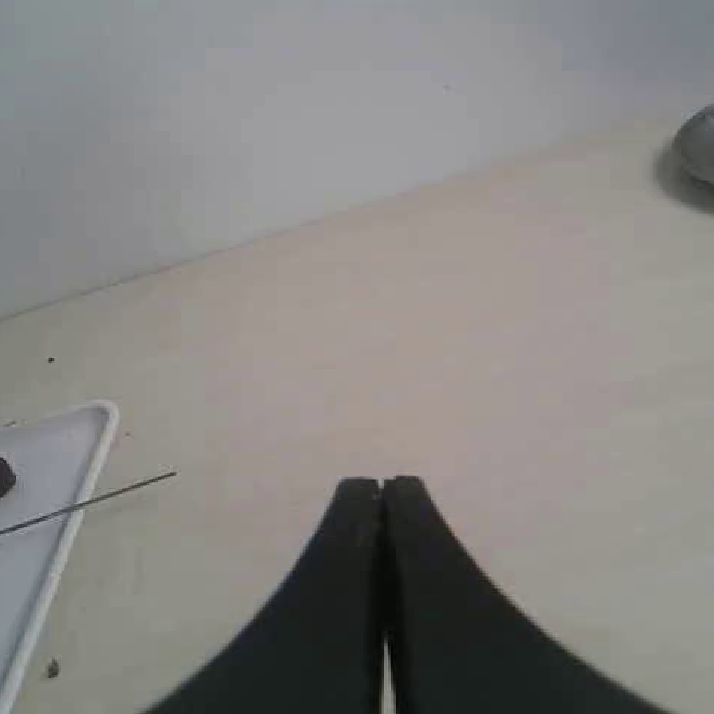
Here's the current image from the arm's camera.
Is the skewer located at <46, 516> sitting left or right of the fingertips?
left
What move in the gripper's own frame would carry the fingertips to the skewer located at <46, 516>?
left by 0.180m, down by 0.170m, forward by 0.253m
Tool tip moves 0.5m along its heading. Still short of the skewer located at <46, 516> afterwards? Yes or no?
no
